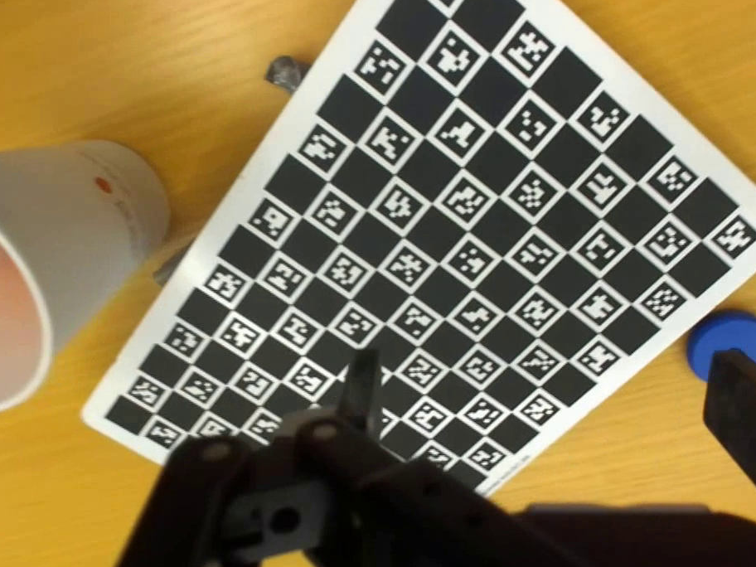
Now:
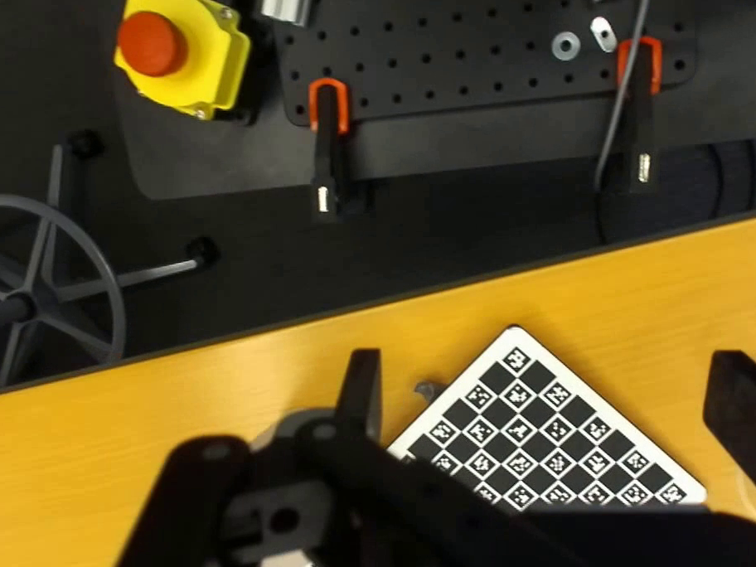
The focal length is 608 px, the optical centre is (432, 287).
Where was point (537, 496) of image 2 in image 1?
[498, 258]
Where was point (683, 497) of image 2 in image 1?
[748, 246]
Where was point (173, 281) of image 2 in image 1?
hidden
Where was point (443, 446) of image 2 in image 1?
[326, 176]
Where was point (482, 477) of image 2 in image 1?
[403, 231]
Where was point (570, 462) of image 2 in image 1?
[555, 190]
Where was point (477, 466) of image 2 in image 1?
[391, 210]
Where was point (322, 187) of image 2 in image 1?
out of view
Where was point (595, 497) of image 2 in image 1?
[599, 253]
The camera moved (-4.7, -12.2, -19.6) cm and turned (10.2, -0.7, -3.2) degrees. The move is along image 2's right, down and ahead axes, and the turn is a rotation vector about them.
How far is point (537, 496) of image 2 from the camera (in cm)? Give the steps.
Same point in image 1: (498, 258)
Lens distortion: small
Corrected for the turn = (498, 258) rotated by (-10.2, 0.7, 3.2) degrees = (505, 371)
Shift in y = 371 - 496 = -125 px
Pixels from centre = 371 - 287 = 84 px
Depth = (focal length · move down - pixels from centre · move ahead) / shift = (608 · (-12.2) - 84 · (-19.6)) / (-125) = (-7417.6 - (-1646.4)) / (-125) = -5771.2 / (-125) = 46.2 cm
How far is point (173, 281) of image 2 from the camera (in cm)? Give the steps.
Same point in image 1: hidden, so can't triangulate
Estimated depth ≈ 156.4 cm
